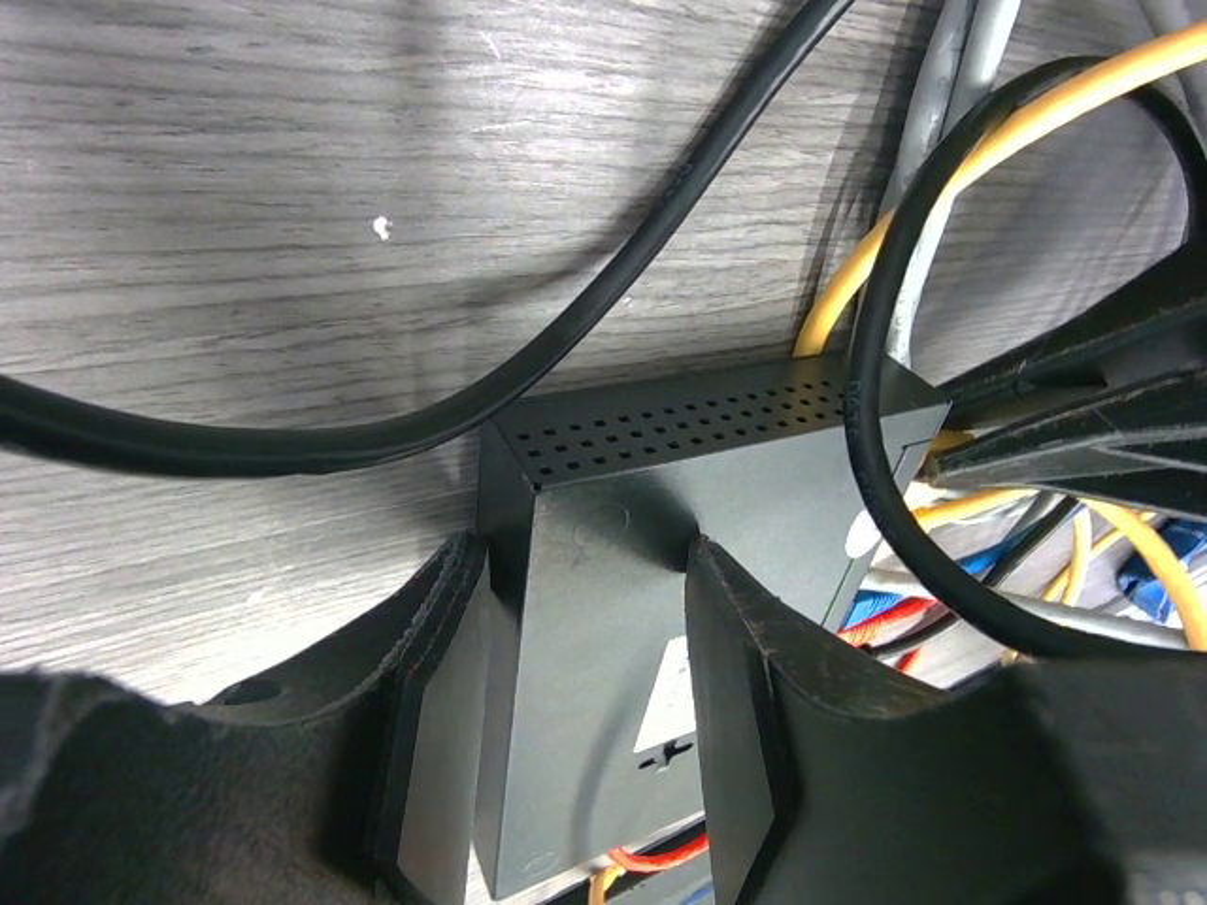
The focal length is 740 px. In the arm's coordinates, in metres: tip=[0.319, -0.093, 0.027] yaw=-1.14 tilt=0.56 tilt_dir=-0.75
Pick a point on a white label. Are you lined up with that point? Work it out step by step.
White label: at (668, 721)
Going straight down, the gripper lands at: (588, 547)
Offset right in the image: about 0.016 m
Offset up in the image: about -0.060 m
Image right, in the arm's axes = (cos(yaw), sin(yaw)) = (cos(-1.14), sin(-1.14)) = (0.418, -0.909)
Image up, in the arm's axes = (-sin(yaw), cos(yaw)) = (0.909, 0.418)
Move = offset right * image right + offset up * image up = 0.016 * (0.418, -0.909) + (-0.060) * (0.909, 0.418) = (-0.048, -0.040) m
Target = tip + move = (0.319, -0.093) + (-0.048, -0.040) = (0.271, -0.133) m
Length of the move = sqrt((-0.048)^2 + (-0.040)^2) = 0.062 m
Lined up (within 0.02 m)? 0.062 >= 0.02, so no
